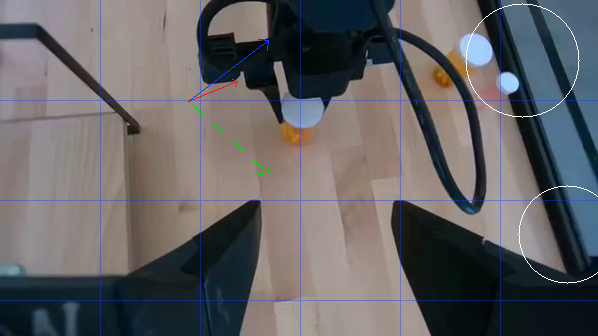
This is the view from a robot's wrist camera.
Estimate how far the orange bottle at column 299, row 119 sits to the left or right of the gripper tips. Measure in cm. 1 centimeter left
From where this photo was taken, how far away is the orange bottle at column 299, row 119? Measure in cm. about 32 centimeters
